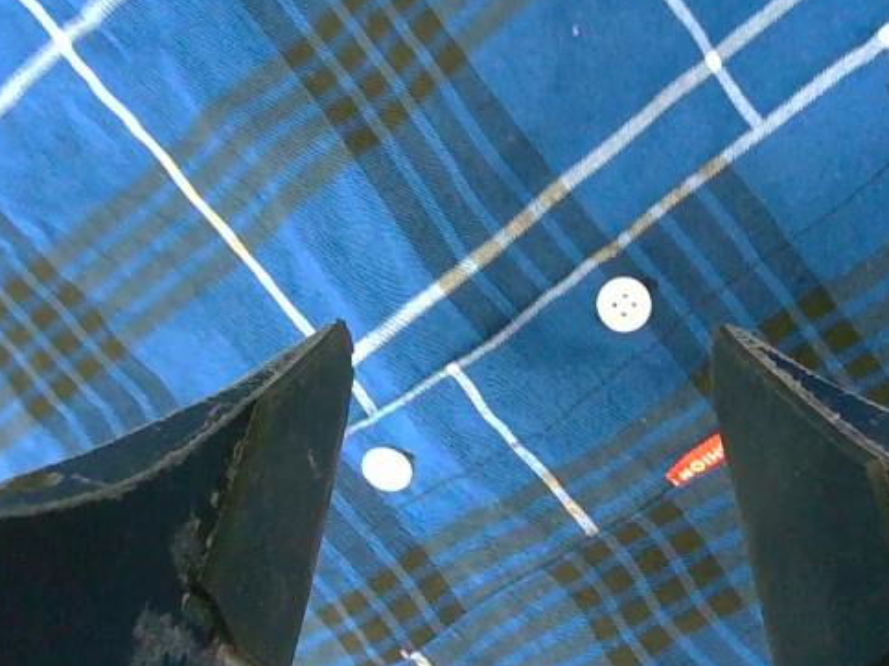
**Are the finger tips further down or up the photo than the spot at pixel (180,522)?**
up

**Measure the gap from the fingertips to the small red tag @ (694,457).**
57 millimetres

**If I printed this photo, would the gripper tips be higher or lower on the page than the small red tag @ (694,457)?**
higher

